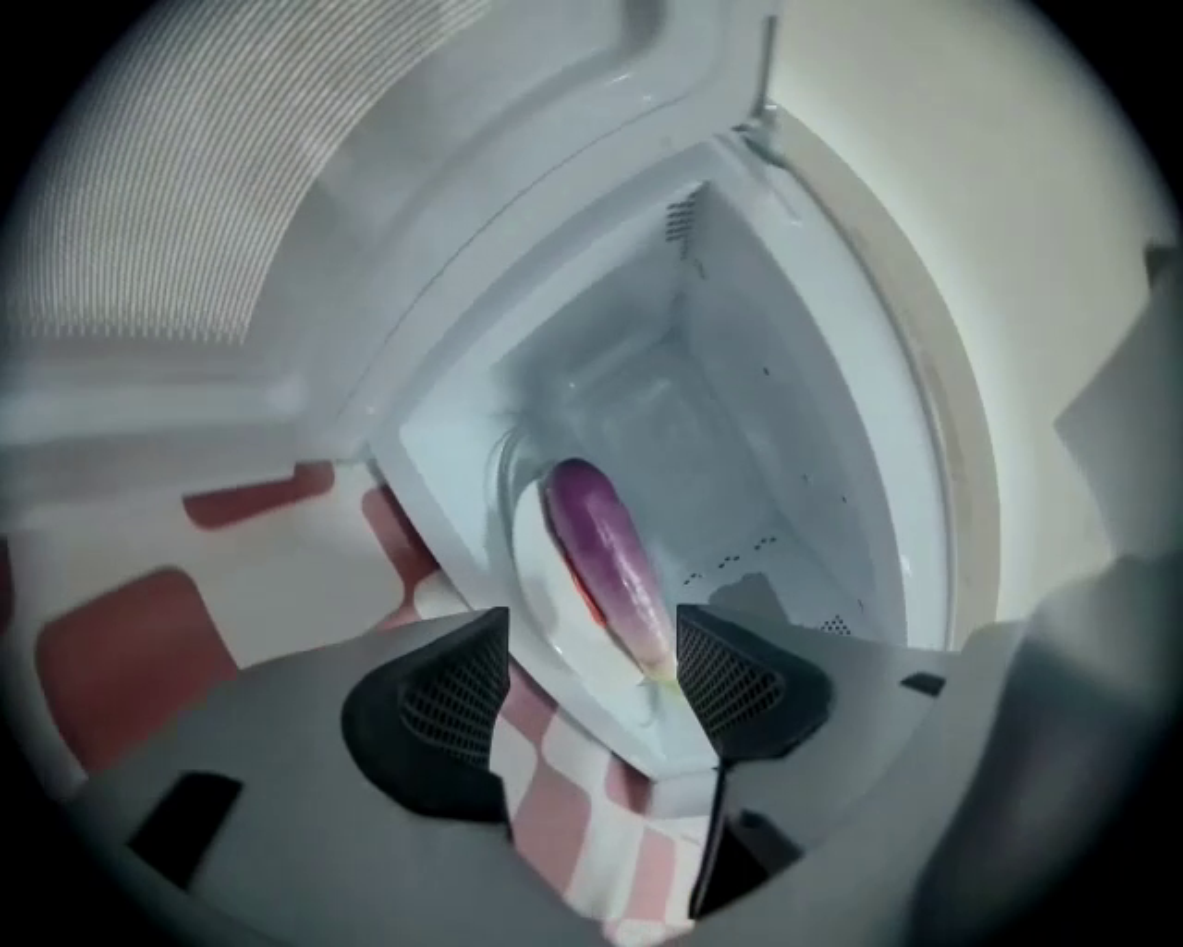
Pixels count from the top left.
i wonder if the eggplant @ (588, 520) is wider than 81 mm No
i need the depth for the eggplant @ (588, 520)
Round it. Approximately 15 cm
